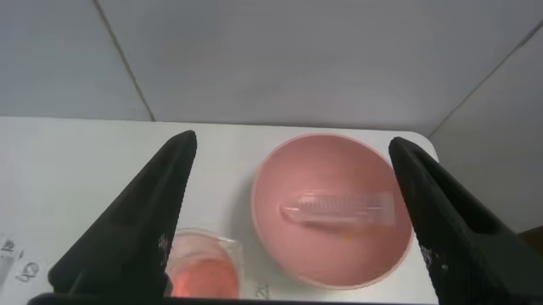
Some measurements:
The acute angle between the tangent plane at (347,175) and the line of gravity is 35°.
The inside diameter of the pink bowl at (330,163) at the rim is 14.0 centimeters.
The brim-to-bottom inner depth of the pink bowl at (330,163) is 6.9 centimeters.
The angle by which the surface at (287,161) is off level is 66°.
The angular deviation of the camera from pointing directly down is 31°.
